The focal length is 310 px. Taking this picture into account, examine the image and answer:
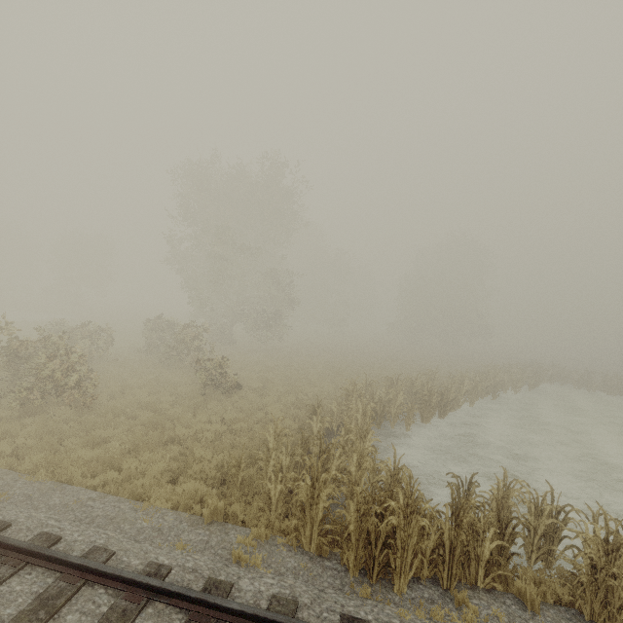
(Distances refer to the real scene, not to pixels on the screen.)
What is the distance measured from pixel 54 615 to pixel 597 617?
8196mm

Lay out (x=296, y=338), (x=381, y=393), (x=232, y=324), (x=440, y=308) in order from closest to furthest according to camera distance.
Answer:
1. (x=381, y=393)
2. (x=232, y=324)
3. (x=296, y=338)
4. (x=440, y=308)

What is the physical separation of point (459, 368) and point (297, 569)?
95.2 feet

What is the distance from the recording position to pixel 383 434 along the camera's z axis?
13367mm

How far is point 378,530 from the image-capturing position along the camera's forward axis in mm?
5156

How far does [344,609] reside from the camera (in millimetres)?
4641

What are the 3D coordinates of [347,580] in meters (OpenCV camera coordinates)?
(0.61, 4.60, 5.32)

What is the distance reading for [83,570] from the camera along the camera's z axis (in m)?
4.67

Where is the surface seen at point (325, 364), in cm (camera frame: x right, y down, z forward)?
(111, 417, 2448)

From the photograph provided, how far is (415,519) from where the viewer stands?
212 inches

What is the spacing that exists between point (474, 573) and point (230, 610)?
4.34m

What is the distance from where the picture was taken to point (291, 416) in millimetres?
13164

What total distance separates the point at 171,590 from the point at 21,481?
5.13 metres

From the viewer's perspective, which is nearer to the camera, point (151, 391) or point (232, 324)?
point (151, 391)

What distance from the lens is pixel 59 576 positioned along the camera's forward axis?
15.1ft

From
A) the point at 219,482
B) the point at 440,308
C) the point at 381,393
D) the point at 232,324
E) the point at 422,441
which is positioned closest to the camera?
the point at 219,482

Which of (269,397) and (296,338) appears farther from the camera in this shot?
(296,338)

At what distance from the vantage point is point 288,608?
450 centimetres

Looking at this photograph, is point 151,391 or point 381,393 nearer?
point 151,391

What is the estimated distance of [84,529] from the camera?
5648 millimetres

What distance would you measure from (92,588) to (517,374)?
28779 millimetres
